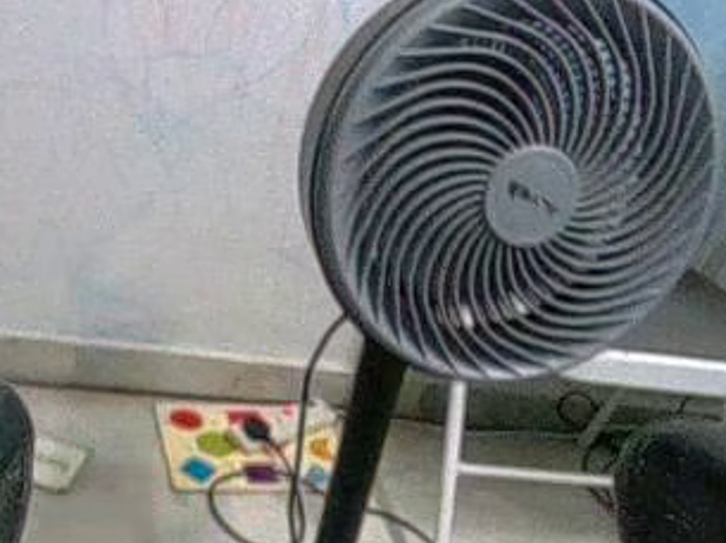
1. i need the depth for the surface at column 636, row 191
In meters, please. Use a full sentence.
From where the picture was taken, the surface at column 636, row 191 is about 0.636 m away.
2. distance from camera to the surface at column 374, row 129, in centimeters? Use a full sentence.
Measured from the camera, the surface at column 374, row 129 is 56.9 cm away.
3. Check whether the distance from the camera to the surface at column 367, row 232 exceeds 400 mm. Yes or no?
yes
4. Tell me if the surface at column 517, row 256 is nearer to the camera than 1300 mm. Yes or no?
yes
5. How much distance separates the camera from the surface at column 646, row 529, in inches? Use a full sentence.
Relative to the camera, the surface at column 646, row 529 sits at a depth of 3.9 in.
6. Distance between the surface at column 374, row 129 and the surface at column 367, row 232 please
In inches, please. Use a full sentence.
distance from the surface at column 374, row 129 to the surface at column 367, row 232 is roughly 2.4 in
